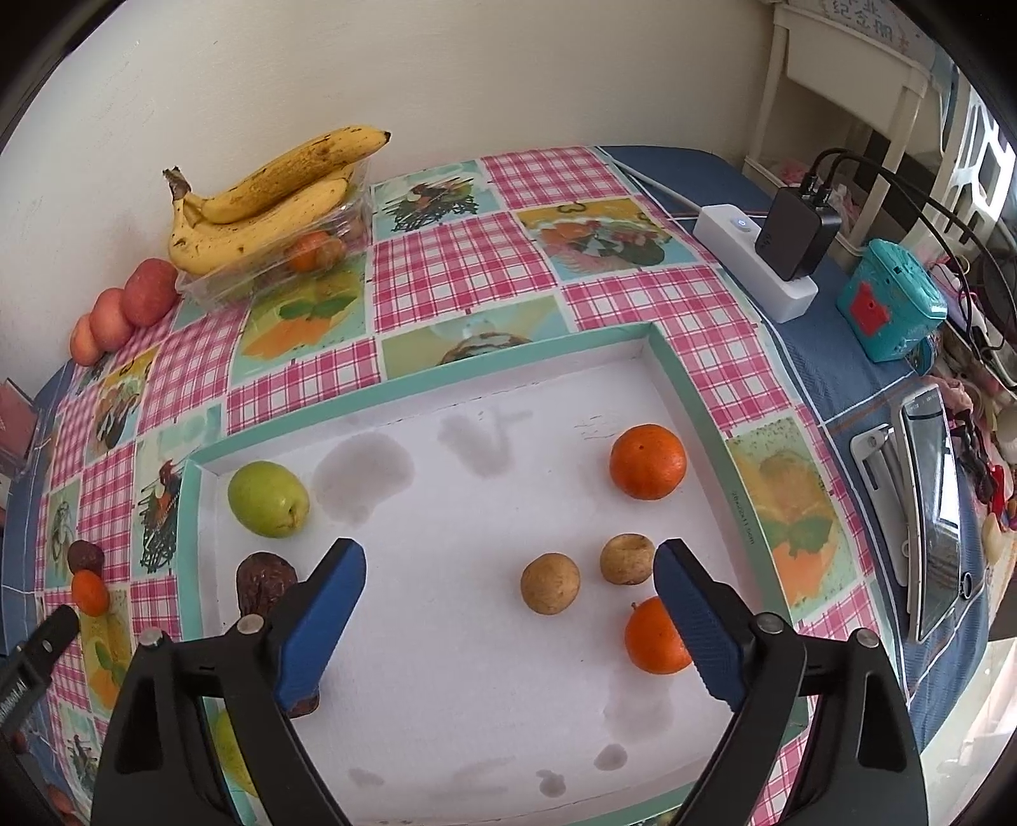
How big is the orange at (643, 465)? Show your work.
Real span ~ 3.5 cm
Opposite edges: (623, 490), (672, 432)
Apparent span = sqrt((672 - 623)**2 + (490 - 432)**2) = 76 px
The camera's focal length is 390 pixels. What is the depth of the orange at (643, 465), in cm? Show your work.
Depth = focal length * real span / apparent span = 390 * 3.5 / 76 = 18.0 cm
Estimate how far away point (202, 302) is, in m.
0.25
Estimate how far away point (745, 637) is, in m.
0.06
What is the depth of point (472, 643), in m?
0.16
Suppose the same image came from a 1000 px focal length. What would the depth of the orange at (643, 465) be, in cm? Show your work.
Depth = focal length * real span / apparent span = 1000 * 3.5 / 76 = 46.1 cm
